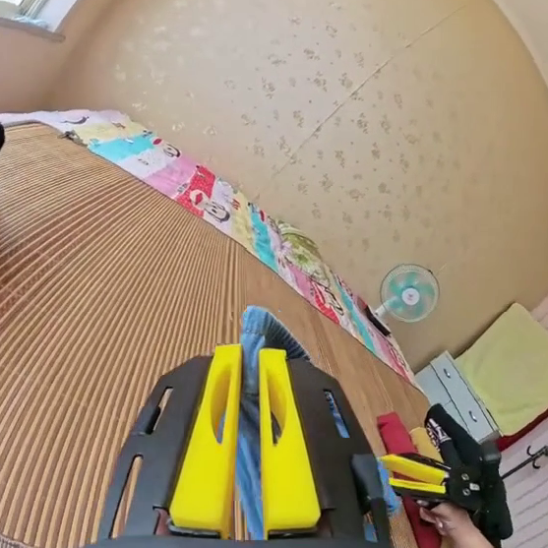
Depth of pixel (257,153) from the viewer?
Around 153.6 cm.
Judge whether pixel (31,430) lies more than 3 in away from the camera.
Yes.
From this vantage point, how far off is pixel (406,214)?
Approximately 176.4 cm.
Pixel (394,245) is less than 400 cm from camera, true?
Yes.
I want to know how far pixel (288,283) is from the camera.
The depth is 104.3 cm.
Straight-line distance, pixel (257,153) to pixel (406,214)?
About 101.1 cm, straight-line.
